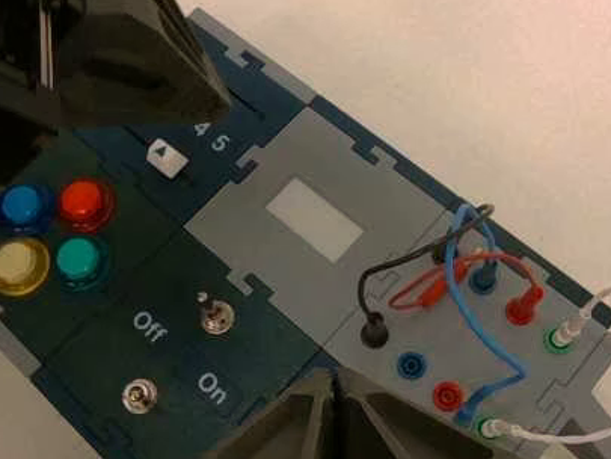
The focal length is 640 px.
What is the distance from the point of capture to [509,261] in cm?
32.0

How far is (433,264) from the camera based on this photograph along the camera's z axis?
325mm

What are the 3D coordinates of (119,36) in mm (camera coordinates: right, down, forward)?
(-58, -60, 204)

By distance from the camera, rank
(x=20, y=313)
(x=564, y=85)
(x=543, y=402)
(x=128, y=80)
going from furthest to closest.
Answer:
1. (x=564, y=85)
2. (x=20, y=313)
3. (x=543, y=402)
4. (x=128, y=80)

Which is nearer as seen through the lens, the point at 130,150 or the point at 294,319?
the point at 294,319

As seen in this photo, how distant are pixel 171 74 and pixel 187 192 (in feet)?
0.407

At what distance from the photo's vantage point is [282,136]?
0.359 m

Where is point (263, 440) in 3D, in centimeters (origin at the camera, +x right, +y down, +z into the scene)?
(-0.7, 3.3, 9.7)

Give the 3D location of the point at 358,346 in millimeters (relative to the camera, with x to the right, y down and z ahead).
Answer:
(26, 57, 309)

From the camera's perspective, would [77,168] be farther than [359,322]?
Yes

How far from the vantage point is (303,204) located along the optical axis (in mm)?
342

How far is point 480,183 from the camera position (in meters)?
0.437

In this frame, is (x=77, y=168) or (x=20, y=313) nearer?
(x=20, y=313)

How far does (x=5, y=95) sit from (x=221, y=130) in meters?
0.212

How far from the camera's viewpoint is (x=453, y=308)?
31.4cm

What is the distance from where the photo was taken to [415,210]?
33.7 centimetres

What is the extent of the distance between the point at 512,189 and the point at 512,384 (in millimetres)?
173

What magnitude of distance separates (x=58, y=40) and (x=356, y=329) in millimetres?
187

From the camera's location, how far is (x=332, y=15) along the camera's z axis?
500mm

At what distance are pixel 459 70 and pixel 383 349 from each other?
0.250 meters

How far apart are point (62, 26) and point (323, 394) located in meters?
0.139

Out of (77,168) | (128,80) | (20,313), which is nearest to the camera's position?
(128,80)

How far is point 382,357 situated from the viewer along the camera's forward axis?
0.307 m
